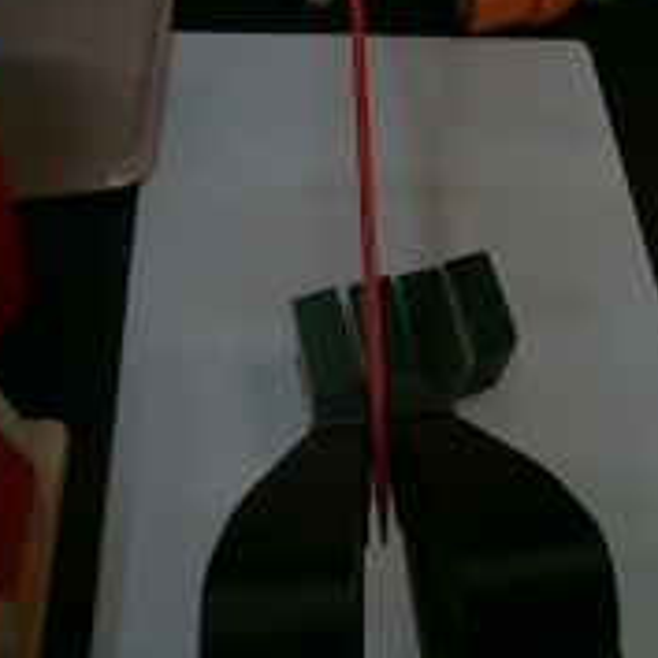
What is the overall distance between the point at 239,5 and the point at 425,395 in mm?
277

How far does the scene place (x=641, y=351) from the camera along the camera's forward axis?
0.254 metres

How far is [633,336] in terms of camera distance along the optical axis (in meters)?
0.257

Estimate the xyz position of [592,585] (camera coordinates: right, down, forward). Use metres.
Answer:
(0.033, 0.024, 0.070)

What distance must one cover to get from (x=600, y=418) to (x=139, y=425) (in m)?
0.197

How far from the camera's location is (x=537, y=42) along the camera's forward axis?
1.067 feet

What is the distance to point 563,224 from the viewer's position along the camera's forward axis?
11.00 inches

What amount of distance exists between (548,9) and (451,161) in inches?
3.91

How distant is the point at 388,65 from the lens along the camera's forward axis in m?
0.318

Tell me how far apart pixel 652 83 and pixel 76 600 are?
0.349 meters

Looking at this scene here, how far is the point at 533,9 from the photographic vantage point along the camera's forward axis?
1.055 feet

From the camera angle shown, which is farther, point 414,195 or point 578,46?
point 578,46

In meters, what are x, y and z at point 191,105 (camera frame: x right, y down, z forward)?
(-0.072, -0.089, 0.305)

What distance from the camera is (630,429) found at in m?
0.241

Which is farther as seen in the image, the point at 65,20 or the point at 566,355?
the point at 65,20

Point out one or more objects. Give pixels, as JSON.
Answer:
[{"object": "blade", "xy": [362, 131]}]

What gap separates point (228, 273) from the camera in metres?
0.269

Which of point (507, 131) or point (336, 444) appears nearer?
point (336, 444)
